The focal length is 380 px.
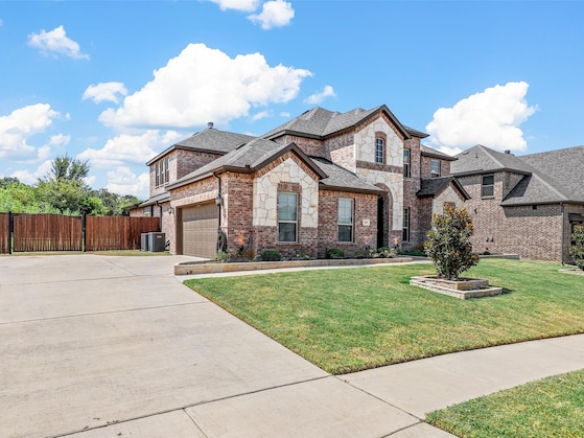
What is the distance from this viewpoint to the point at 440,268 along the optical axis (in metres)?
10.2

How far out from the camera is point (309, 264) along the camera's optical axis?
13629 mm

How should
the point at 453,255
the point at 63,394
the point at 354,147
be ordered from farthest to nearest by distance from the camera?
the point at 354,147 → the point at 453,255 → the point at 63,394

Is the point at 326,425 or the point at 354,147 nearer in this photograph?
the point at 326,425

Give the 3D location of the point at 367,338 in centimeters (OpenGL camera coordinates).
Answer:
(117, -186, -599)

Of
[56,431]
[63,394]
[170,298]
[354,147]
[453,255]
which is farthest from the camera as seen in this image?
[354,147]

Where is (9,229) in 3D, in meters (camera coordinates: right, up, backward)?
(-13.92, -0.51, -18.36)

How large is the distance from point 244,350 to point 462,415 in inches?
111

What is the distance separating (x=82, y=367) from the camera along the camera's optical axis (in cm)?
455

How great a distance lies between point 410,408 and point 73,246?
21.2 metres

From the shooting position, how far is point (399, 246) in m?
20.1

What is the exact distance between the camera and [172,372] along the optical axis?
448 centimetres

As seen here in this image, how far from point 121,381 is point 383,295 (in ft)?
20.1

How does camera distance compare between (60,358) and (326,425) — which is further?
(60,358)

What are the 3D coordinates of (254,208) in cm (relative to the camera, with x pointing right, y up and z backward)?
(-135, 38, -1358)

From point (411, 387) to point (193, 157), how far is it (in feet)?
66.6

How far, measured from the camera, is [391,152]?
19.9 m

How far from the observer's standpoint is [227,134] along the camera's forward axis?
25.2m

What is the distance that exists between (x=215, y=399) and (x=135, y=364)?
1.46 meters

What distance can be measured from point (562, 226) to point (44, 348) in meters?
23.8

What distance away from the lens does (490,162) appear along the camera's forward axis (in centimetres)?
2477

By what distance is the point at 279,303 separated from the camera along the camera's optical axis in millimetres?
7719
